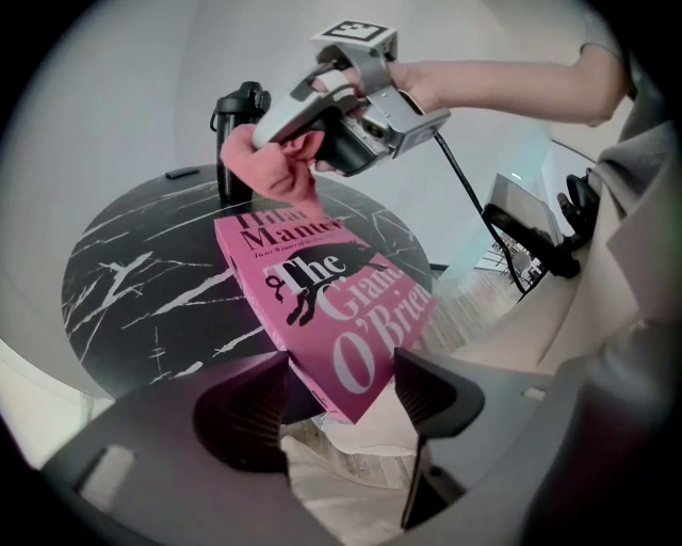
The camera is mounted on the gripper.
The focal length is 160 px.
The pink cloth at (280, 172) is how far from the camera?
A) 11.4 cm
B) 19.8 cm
A)
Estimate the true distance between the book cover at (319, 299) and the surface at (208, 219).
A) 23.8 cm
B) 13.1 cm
A)
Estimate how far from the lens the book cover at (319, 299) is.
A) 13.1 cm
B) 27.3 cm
A)
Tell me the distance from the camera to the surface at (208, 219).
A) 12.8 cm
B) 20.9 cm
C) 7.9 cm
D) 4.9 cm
B)
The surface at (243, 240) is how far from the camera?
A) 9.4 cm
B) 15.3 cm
B)
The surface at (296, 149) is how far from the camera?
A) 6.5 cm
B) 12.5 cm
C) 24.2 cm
B)
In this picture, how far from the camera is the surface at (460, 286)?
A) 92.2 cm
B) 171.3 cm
B)
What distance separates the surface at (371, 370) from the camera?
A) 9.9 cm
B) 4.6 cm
A)
